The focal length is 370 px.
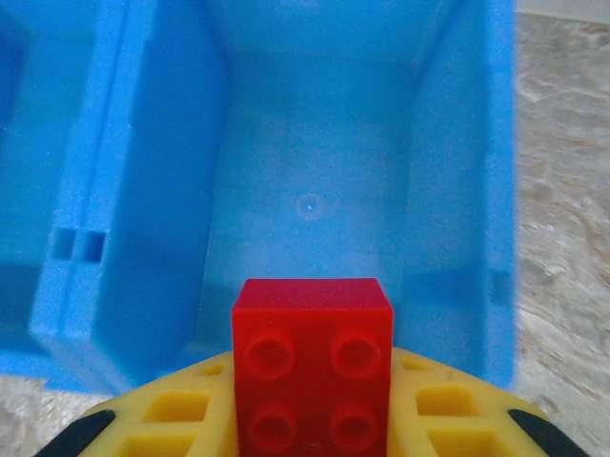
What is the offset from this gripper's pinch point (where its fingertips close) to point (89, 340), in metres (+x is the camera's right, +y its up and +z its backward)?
(-0.075, -0.003, -0.032)

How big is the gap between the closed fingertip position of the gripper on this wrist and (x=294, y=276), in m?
0.141

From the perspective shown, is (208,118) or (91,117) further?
(208,118)

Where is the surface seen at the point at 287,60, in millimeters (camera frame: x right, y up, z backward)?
(-13, 118, -260)

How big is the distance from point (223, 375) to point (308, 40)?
23.3 centimetres

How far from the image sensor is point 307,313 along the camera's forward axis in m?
0.064

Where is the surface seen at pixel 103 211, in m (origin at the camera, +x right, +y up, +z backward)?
(-0.073, 0.006, -0.132)

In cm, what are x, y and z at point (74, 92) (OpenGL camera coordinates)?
(-16.3, 9.6, -26.0)

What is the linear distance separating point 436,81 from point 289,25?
100 mm

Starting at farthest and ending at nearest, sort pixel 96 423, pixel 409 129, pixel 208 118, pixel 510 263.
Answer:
pixel 409 129, pixel 208 118, pixel 510 263, pixel 96 423

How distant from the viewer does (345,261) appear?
0.235m

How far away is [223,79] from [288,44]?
5.2 cm

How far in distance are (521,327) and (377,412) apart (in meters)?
0.205

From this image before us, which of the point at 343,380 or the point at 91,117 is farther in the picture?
the point at 91,117

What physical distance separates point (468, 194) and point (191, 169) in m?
0.140

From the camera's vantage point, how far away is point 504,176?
0.132 m

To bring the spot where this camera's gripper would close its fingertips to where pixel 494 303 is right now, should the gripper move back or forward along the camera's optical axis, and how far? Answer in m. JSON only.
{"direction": "forward", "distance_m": 0.031}

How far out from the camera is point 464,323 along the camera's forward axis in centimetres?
13.8

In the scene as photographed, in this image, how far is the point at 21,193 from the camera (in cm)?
24.8

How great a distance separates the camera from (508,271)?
0.126m

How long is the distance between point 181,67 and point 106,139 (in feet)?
0.211

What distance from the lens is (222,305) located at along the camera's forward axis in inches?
9.15

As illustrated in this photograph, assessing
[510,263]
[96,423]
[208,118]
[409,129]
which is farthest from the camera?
[409,129]

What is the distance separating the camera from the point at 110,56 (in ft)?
0.468

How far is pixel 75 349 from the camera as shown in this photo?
0.427ft

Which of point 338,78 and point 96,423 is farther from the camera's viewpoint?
point 338,78

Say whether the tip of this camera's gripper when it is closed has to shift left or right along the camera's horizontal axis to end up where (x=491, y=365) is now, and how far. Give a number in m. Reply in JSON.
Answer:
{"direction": "right", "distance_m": 0.059}
